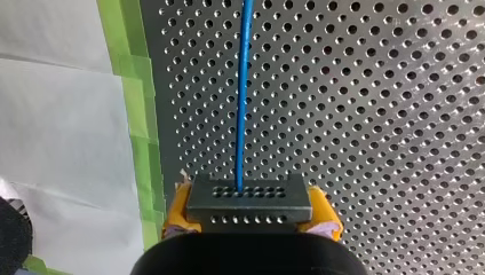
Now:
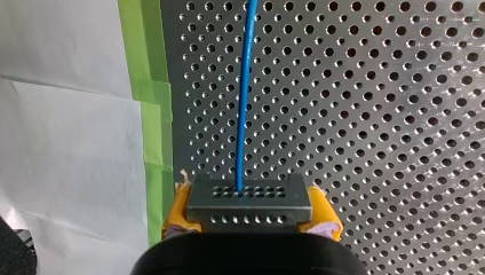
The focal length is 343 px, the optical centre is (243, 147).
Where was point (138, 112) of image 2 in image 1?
[120, 87]
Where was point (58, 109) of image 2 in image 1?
[38, 84]
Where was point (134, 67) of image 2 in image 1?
[112, 41]
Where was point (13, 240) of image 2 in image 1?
[6, 209]
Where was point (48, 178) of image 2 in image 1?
[35, 150]
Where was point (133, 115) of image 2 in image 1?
[115, 89]
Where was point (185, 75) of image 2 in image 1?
[165, 49]
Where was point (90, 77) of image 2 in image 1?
[68, 51]
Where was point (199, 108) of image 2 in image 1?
[181, 83]
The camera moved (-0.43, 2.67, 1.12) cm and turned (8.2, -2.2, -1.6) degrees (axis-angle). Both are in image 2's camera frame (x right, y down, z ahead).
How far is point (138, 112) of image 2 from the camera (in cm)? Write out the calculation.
Same point in image 1: (120, 87)
Lens distortion: small
With the camera's turn undone = (120, 87) rotated by (-8.2, 2.2, 1.6) degrees = (137, 134)
Shift in y = 134 - 112 = 22 px
Pixels from centre = 134 - 147 = -13 px
Depth = (focal length * move down - pixels from centre * move ahead) / shift = (343 * 2.67 - (-13) * 1.12) / 22 = (915.81 - (-14.56)) / 22 = 930.37 / 22 = 42.3 cm
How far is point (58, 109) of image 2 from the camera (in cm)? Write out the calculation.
Same point in image 1: (38, 84)
Lens distortion: small
With the camera's turn undone = (38, 84) rotated by (-8.2, 2.2, 1.6) degrees = (60, 129)
Shift in y = 129 - 109 = 20 px
Pixels from centre = 129 - 147 = -18 px
Depth = (focal length * move down - pixels from centre * move ahead) / shift = (343 * 2.67 - (-18) * 1.12) / 20 = (915.81 - (-20.16)) / 20 = 935.97 / 20 = 46.8 cm
